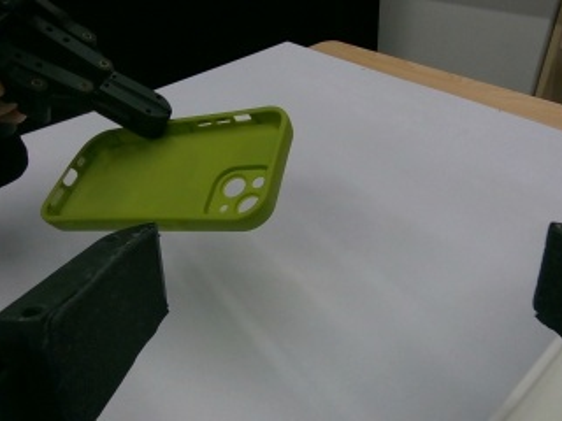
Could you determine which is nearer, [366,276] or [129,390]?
[129,390]

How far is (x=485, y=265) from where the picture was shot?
25.8cm

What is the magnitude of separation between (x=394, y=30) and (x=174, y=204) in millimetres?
1702

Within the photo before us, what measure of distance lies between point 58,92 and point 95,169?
0.177ft

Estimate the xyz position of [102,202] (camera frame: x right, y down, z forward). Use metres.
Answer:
(-0.106, -0.005, 0.238)

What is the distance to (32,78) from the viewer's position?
218 mm

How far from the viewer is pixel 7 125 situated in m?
0.273

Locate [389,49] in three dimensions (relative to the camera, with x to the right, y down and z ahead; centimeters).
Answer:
(49.3, -73.1, 169.3)

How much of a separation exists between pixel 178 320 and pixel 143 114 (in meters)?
0.137

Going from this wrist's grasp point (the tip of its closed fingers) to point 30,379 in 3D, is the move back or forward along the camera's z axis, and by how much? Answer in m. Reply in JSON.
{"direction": "back", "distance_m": 0.051}

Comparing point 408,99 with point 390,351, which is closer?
point 390,351

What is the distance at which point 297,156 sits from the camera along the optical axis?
39.9 centimetres

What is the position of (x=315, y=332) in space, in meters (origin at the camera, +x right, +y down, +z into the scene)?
(0.022, 0.078, 0.242)

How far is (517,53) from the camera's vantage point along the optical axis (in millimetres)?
1286

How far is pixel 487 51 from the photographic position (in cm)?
136.2

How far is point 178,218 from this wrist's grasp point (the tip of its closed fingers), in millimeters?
112

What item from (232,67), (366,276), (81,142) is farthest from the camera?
(232,67)

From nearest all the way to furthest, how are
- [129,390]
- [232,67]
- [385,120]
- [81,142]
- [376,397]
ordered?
[376,397], [129,390], [385,120], [81,142], [232,67]

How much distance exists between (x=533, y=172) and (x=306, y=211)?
206 mm

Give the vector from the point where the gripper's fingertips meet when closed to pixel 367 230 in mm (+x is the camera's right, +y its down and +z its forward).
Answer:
(52, 8, 191)

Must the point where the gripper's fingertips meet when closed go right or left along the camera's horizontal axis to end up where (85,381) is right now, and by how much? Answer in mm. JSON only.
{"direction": "left", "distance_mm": 51}

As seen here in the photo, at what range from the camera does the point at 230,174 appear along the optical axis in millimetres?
212

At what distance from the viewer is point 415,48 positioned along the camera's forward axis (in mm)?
1589

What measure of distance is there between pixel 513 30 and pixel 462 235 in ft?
4.421

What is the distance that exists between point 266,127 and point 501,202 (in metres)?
0.211

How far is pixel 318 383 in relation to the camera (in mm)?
217
